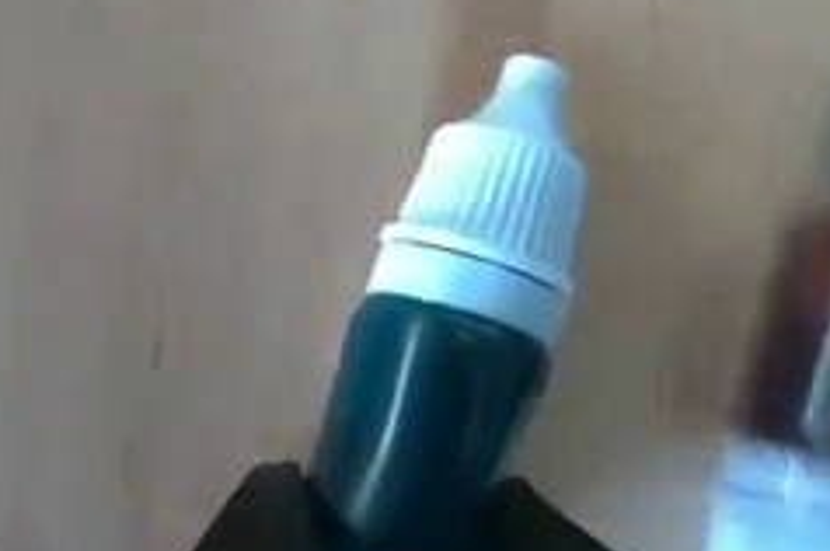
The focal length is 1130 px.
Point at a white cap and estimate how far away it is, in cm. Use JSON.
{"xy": [476, 242], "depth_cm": 9.5}
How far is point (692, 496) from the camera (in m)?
0.110
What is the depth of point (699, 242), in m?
0.111
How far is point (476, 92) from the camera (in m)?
0.109
